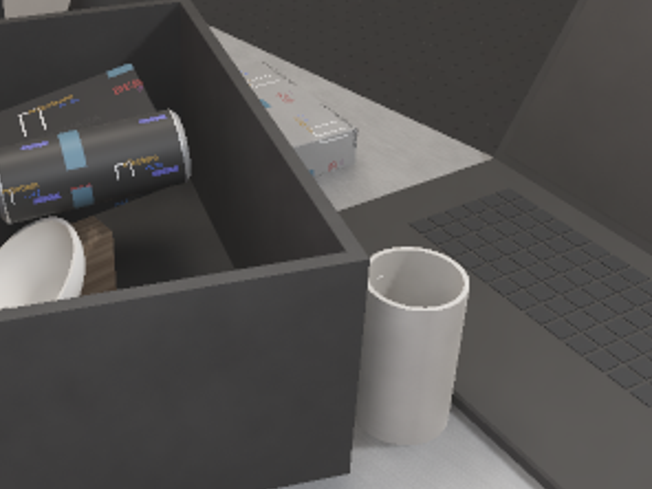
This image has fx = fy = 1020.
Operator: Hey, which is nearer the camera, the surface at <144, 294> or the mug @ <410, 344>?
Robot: the surface at <144, 294>
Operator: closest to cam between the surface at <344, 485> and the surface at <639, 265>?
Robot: the surface at <344, 485>
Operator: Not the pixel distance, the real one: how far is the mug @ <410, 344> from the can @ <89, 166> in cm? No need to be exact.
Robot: 24 centimeters
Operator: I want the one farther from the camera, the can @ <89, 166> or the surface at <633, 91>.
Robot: the surface at <633, 91>
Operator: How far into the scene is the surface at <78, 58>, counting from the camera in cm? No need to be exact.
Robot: 86 centimeters
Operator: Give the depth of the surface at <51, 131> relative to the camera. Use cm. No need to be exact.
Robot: 74 centimeters
